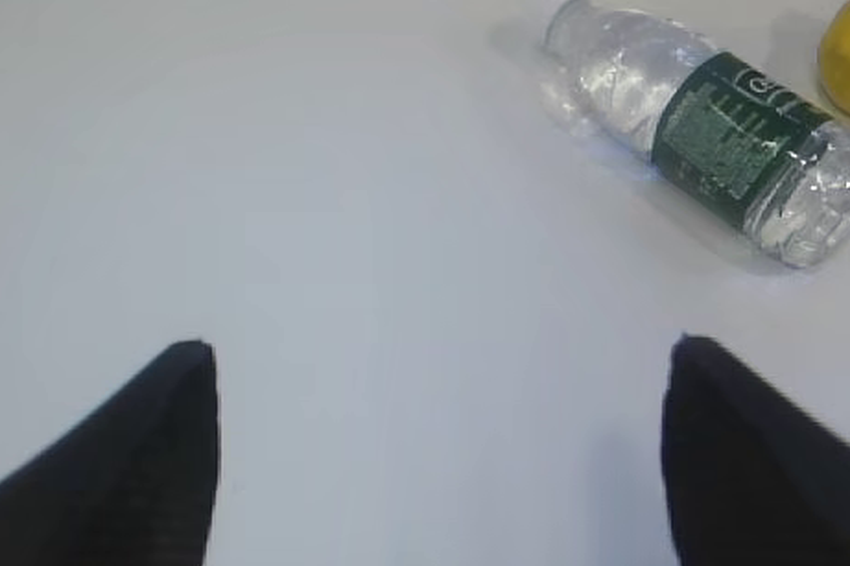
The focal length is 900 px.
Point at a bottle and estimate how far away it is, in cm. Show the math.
Pixel: (743, 144)
Edge pixels: (666, 177), (740, 61)
Span in the image = sqrt((740 - 666)**2 + (177 - 61)**2) = 138 px
Physical span ~ 5.8 cm
Depth = focal length * physical span / span in the image = 900 * 5.8 / 138 = 37.8 cm
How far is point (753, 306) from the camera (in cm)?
37.7
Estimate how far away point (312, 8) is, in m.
0.498
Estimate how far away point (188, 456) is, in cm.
10.6
